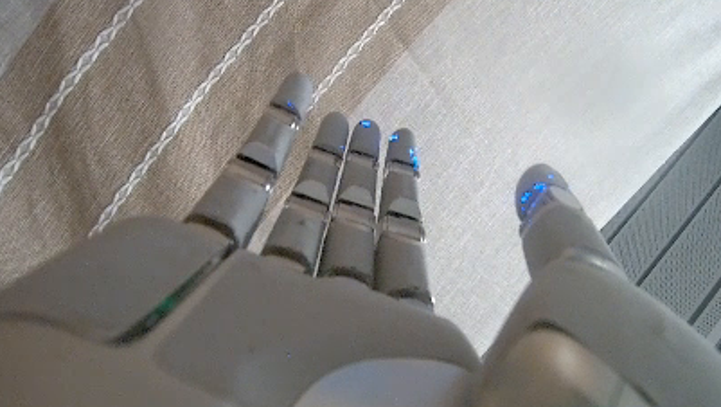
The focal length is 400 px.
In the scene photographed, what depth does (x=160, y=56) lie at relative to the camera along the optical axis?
480mm

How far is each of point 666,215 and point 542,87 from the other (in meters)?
1.164

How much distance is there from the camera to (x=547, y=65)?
636 mm

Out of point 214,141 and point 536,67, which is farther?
point 536,67

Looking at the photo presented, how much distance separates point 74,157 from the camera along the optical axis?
1.602ft

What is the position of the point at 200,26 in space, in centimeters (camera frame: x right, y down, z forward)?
(-19.1, -19.9, 48.9)

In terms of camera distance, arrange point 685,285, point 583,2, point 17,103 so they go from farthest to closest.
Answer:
point 685,285, point 583,2, point 17,103

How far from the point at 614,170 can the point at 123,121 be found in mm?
798

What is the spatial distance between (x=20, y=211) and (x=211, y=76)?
25.9 centimetres

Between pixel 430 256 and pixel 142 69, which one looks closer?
pixel 142 69

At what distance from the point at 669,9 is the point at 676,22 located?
0.099 feet

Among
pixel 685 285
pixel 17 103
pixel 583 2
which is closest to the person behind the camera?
pixel 17 103

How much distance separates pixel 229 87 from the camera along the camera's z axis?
20.35 inches

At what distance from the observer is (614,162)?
2.384ft

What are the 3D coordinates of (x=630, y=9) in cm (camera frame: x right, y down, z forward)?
(46.9, -31.0, 65.4)

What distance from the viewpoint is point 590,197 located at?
0.731 meters

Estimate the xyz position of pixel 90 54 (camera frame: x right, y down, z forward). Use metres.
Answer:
(-0.299, -0.154, 0.462)

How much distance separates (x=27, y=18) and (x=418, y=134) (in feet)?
1.566

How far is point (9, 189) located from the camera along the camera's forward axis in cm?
48.5

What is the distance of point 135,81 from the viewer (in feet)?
1.573

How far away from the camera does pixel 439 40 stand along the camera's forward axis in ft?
1.883

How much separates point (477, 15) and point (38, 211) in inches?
24.37

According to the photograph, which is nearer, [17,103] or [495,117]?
[17,103]
